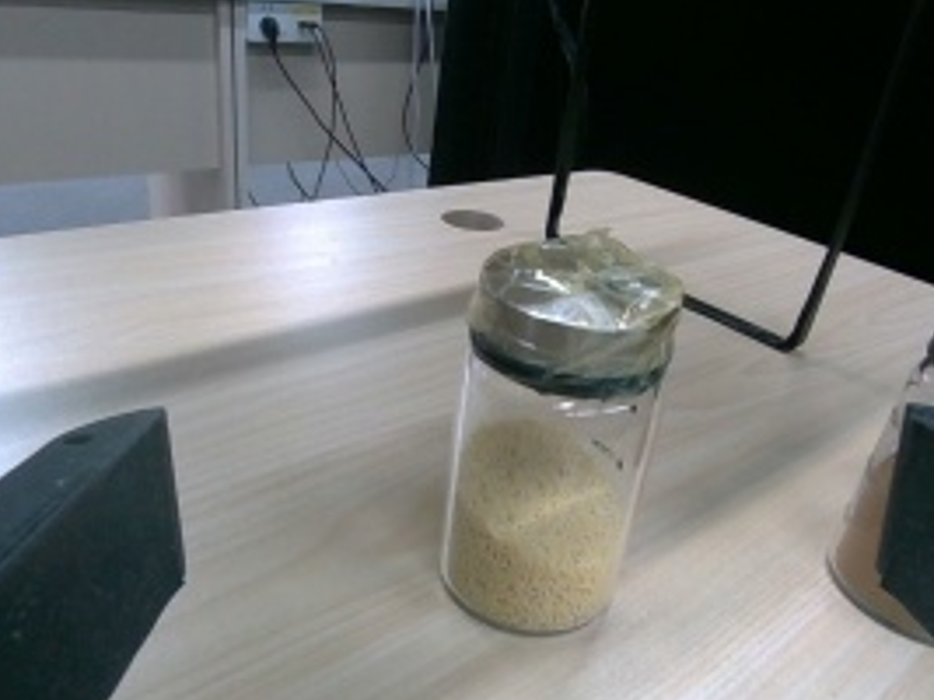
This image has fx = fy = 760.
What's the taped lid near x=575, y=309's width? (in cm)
5.3
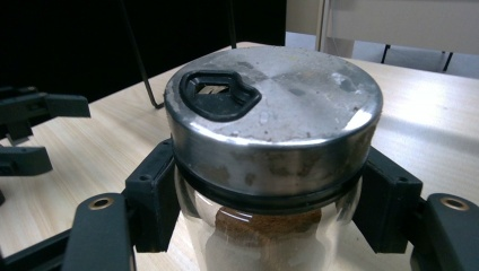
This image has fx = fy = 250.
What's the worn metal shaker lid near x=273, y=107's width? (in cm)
5.0
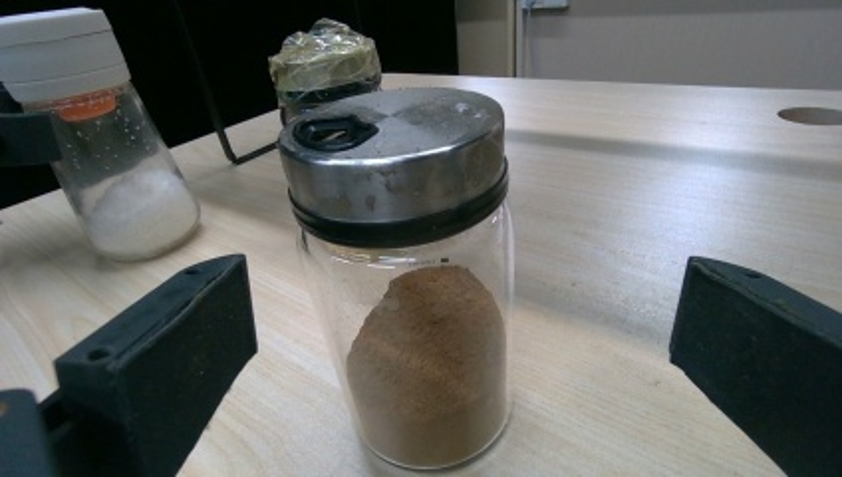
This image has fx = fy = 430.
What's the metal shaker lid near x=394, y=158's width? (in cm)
4.8
